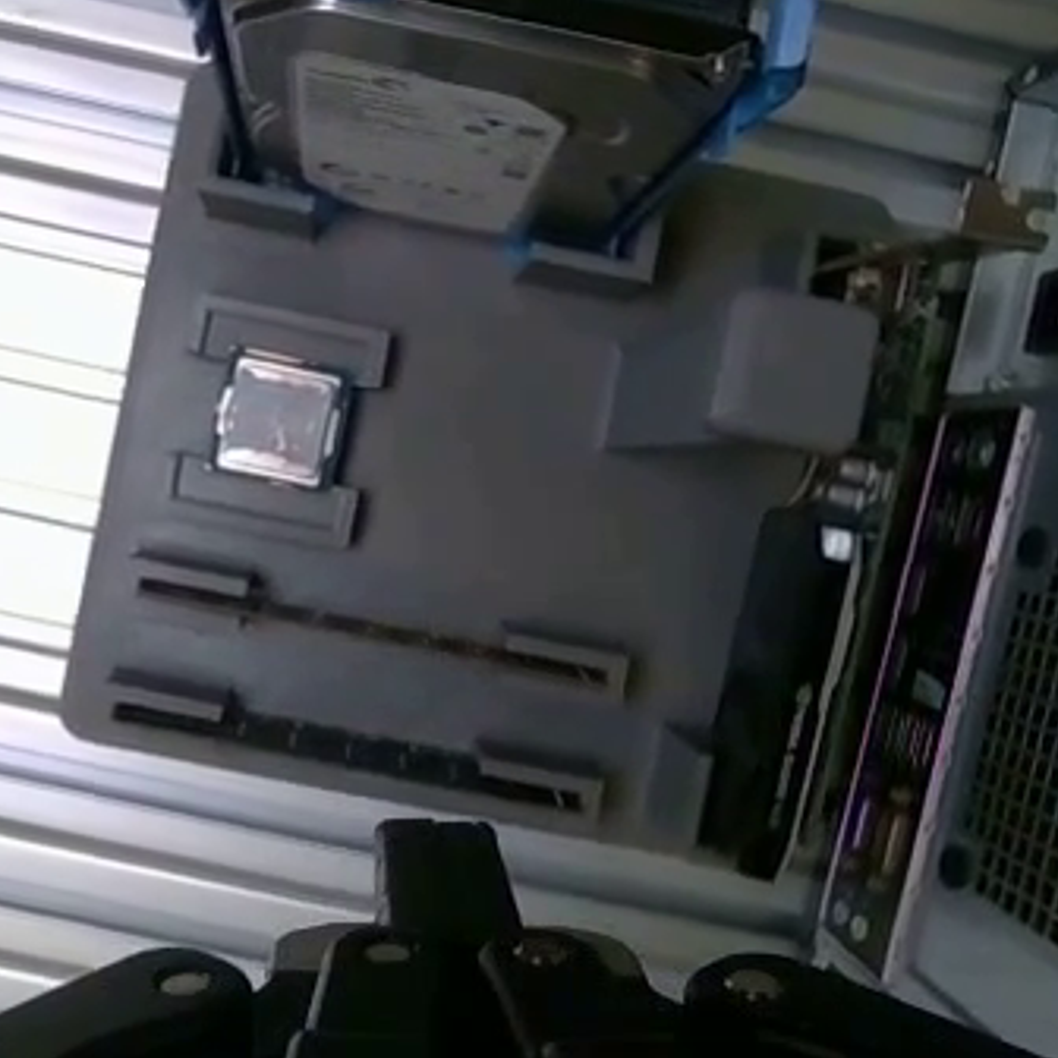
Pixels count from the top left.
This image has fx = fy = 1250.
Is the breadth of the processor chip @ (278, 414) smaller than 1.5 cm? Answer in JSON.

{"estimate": false}

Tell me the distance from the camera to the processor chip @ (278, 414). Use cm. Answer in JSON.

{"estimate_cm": 35.6}

